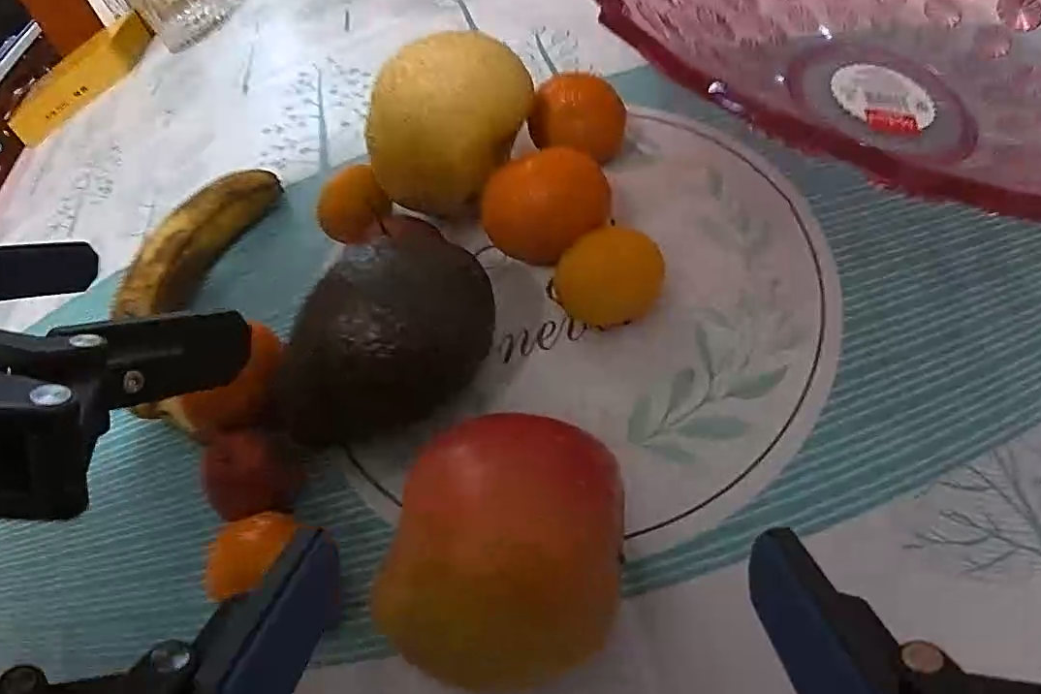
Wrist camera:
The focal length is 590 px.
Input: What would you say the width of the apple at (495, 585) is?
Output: roughly 5.2 centimetres
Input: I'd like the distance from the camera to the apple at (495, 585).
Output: Somewhere near 11.3 centimetres.
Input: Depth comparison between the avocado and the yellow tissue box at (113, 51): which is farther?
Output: The yellow tissue box, by depth.
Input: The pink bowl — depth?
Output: 24.7 centimetres or so.
